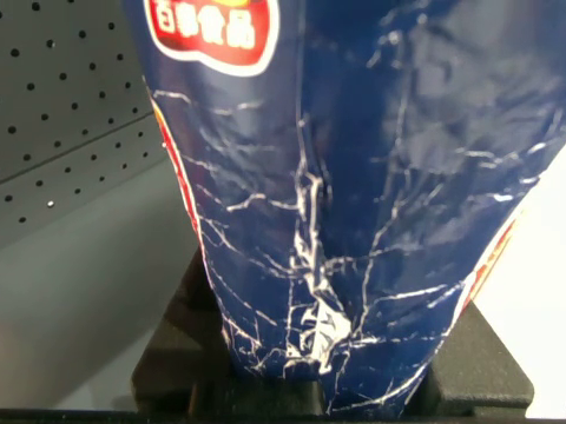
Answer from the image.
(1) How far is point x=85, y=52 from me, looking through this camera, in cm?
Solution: around 29.6 cm
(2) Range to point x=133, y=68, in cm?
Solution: around 33.5 cm
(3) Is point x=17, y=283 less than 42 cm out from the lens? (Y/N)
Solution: Y
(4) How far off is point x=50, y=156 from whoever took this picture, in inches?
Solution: around 12.3 in
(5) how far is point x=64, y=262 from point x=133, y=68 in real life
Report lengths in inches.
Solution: around 6.9 in
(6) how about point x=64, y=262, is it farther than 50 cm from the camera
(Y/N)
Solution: N
